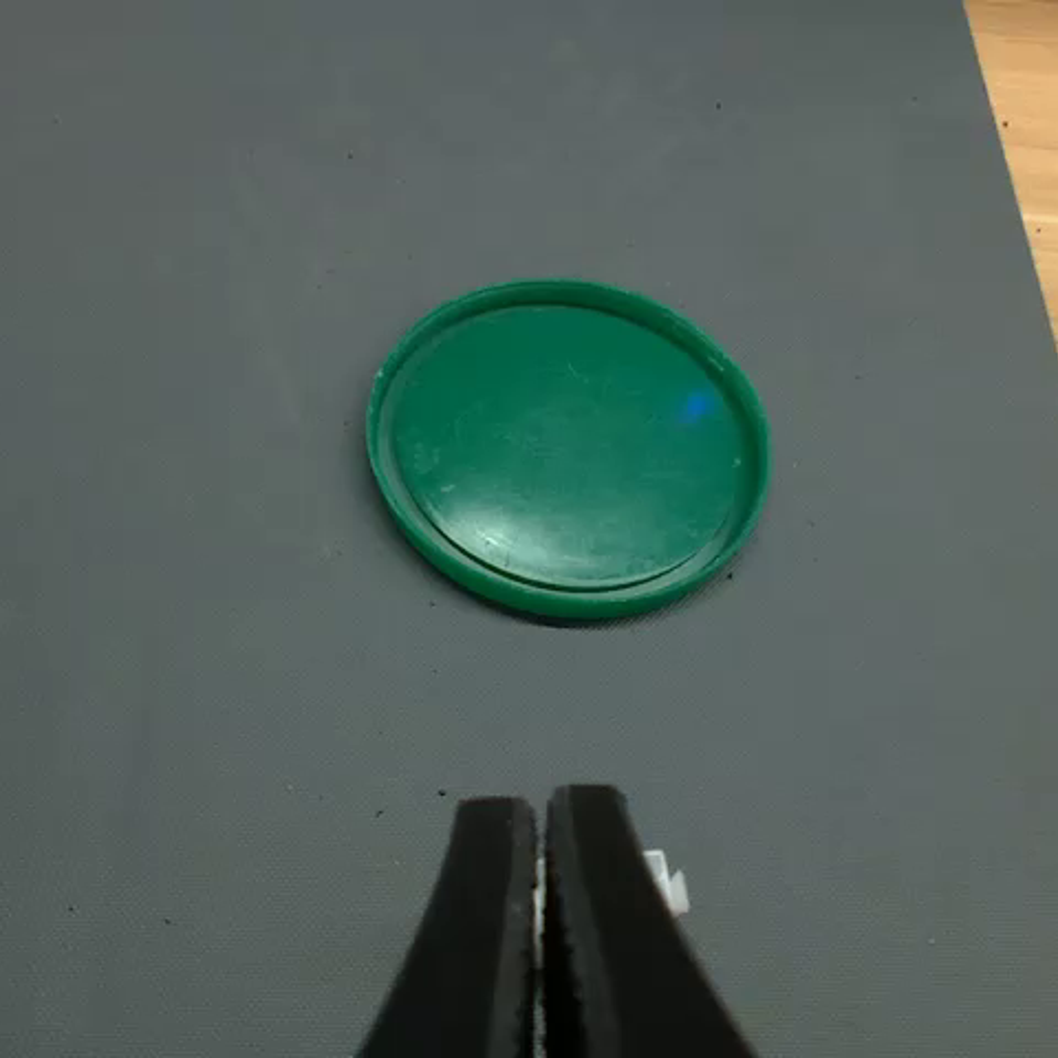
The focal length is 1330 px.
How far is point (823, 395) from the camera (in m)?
0.300
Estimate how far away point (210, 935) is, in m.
0.228
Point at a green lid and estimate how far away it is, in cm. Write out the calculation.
Position in the image: (571, 446)
Endpoints: (370, 399), (764, 498)
Size in pixels = sqrt((764 - 370)**2 + (498 - 399)**2) = 406 px
Real size ~ 8.5 cm
Depth = focal length * real size / size in pixels = 1330 * 8.5 / 406 = 27.8 cm
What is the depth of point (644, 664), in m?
0.260
